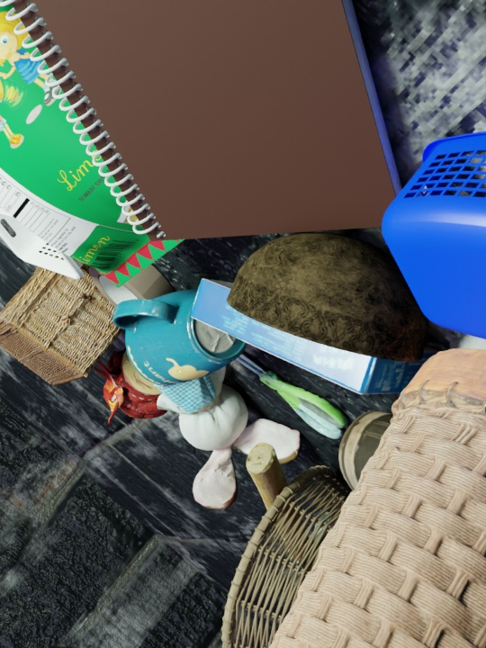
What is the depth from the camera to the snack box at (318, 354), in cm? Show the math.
Edge pixels: (193, 301), (407, 384)
Physical span across the line of sight ≈ 16.0 cm
Span in pixels = √((407 - 193)² + (384 - 301)²) = 230 px
Focal length ≈ 830 px
Distance = focal length × physical span / span in pixels = 830 × 16.0 / 230 = 57.7 cm
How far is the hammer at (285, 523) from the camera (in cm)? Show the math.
Edge pixels: (327, 466), (258, 619)
Physical span across the line of sight ≈ 18.5 cm
Span in pixels = √((327 - 258)² + (619 - 466)²) = 168 px
Distance = focal length × physical span / span in pixels = 830 × 18.5 / 168 = 91.4 cm
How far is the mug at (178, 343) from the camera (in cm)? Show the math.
Edge pixels: (147, 379), (240, 340)
Physical span across the line of sight ≈ 8.9 cm
Span in pixels = √((240 - 147)² + (379 - 340)²) = 101 px
Distance = focal length × physical span / span in pixels = 830 × 8.9 / 101 = 73.1 cm
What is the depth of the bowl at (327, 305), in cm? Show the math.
Edge pixels: (244, 261), (429, 323)
Physical span across the line of sight ≈ 11.6 cm
Span in pixels = √((429 - 244)² + (323 - 261)²) = 195 px
Distance = focal length × physical span / span in pixels = 830 × 11.6 / 195 = 49.4 cm
